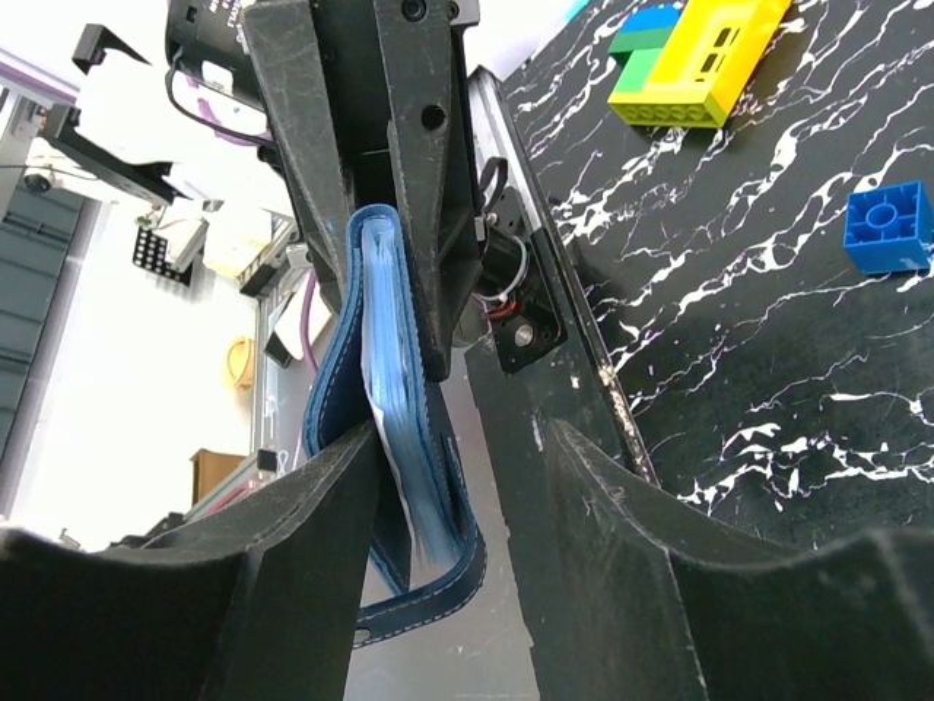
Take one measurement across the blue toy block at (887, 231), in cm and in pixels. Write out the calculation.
Physical size ≈ 4.5 cm
Edges: (884, 187), (891, 270)
Size in pixels = √((891 − 884)² + (270 − 187)²) = 83 px
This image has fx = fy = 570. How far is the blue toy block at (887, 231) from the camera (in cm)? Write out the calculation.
Distance = focal length × physical size / size in pixels = 570 × 4.5 / 83 = 30.9 cm
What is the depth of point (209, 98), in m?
0.362
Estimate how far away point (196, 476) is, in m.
2.235
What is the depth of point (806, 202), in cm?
36.6
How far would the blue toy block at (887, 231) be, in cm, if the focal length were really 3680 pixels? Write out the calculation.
Distance = focal length × physical size / size in pixels = 3680 × 4.5 / 83 = 199.5 cm
